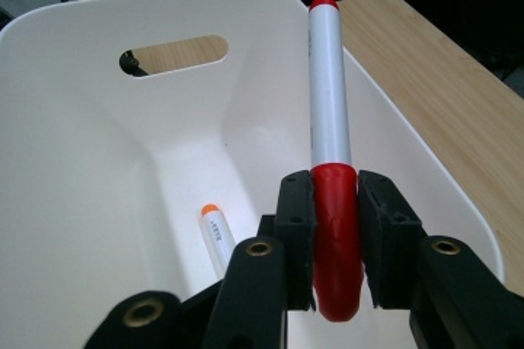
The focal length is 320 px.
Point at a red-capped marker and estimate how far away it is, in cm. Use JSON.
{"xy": [336, 258], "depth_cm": 8.9}
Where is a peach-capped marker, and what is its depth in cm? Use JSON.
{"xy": [213, 221], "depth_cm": 26.1}
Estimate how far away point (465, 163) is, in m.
0.345
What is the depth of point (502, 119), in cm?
39.1
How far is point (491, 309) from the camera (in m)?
0.051
